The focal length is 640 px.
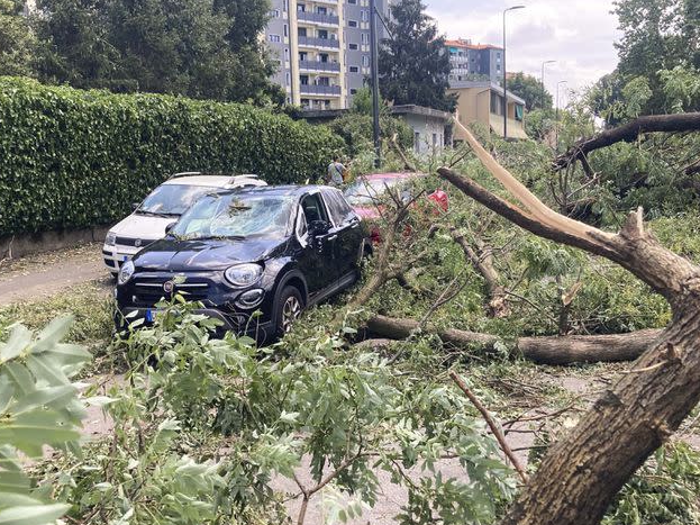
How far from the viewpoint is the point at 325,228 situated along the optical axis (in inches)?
308

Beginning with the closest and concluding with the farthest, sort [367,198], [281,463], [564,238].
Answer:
[281,463], [564,238], [367,198]

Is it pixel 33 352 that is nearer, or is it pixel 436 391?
pixel 33 352

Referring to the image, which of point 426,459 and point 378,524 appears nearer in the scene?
point 426,459

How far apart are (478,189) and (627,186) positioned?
31.6ft

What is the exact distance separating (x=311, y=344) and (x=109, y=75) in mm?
24759

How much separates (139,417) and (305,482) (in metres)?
1.65

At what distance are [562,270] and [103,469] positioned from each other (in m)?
4.30

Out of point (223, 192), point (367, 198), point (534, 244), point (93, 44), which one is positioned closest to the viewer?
point (534, 244)

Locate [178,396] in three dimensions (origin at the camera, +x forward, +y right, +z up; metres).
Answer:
(2.51, -0.66, -0.52)

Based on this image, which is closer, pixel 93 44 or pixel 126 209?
pixel 126 209

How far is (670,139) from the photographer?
11.6 meters

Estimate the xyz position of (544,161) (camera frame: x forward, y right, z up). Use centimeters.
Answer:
(1123, 344, 179)

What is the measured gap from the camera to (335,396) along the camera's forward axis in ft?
7.48

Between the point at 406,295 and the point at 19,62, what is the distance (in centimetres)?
2248

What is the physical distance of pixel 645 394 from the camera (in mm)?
2294

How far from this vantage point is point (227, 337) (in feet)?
8.50

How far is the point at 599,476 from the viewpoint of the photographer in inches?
92.5

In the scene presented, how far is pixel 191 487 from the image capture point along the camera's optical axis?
68.9 inches

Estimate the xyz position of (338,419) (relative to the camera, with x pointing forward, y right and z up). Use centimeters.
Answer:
(232, -4, -57)

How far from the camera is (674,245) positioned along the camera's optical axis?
25.5 feet

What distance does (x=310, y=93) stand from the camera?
75.7 meters

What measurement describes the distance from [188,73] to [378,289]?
2311 centimetres
